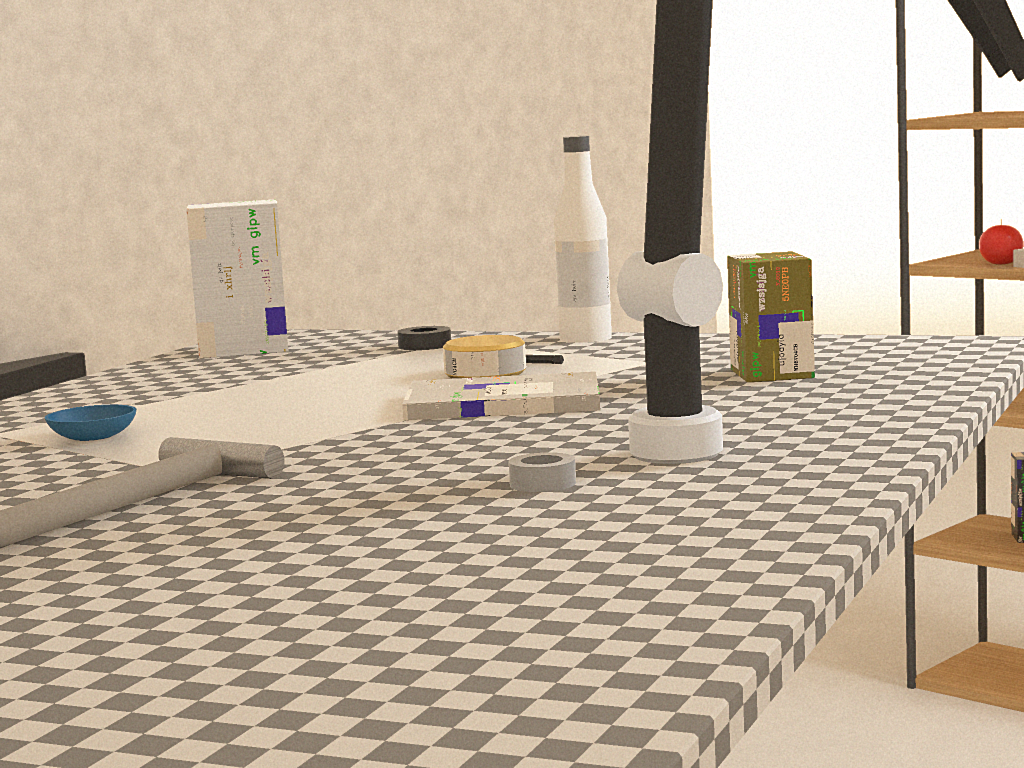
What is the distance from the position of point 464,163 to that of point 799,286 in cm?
444.3

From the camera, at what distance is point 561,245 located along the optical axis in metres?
2.051

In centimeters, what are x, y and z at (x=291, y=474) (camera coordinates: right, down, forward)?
(-17.7, 7.3, 145.9)

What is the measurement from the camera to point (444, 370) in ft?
6.156

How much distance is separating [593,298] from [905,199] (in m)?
1.161

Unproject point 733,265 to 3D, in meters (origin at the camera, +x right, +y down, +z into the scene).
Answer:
(0.217, -0.116, 1.777)

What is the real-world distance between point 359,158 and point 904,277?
2991 millimetres

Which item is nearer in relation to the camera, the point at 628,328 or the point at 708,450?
the point at 708,450

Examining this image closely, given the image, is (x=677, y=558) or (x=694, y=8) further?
(x=694, y=8)

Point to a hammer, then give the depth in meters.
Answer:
(141, 484), 1.376 meters

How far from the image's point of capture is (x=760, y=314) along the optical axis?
68.54 inches

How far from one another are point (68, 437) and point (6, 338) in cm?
342.0

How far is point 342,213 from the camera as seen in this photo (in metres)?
5.741

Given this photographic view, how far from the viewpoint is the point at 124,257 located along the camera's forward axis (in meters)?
5.165

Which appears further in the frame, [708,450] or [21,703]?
[708,450]

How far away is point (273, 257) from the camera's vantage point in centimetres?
208.9

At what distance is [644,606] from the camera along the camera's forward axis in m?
1.056

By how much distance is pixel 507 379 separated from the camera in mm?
1753
